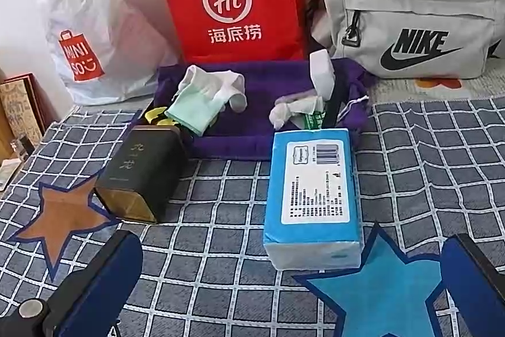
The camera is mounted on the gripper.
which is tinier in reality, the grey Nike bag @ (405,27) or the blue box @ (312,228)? blue box
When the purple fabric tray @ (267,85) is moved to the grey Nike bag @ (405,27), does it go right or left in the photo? right
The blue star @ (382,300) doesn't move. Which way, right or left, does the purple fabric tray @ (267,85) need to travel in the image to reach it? right
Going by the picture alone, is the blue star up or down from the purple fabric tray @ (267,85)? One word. down
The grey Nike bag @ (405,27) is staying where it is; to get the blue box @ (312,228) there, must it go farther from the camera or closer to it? farther
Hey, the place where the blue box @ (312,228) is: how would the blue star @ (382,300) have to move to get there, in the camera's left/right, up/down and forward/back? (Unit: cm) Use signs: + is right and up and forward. -6.6, 7.1, 1.6
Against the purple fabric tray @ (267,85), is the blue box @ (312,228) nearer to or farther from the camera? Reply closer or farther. closer
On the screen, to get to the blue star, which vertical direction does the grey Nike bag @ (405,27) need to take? down
